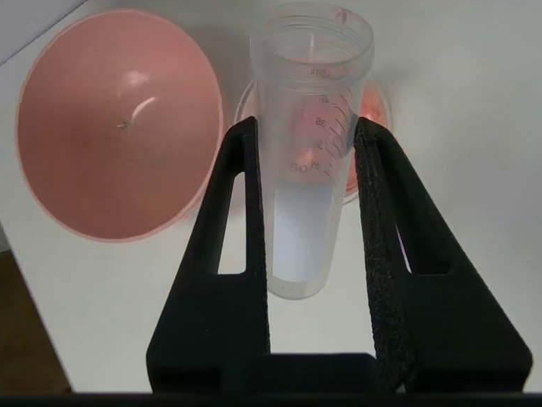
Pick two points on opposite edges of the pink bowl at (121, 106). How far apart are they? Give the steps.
Physical size ≈ 14.9 cm
Opposite edges: (82, 235), (153, 15)
Size in the image = √((153 − 82)² + (235 − 15)²) = 231 px
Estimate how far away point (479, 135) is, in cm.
30.9
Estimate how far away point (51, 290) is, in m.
0.388
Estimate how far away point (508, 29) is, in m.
0.307
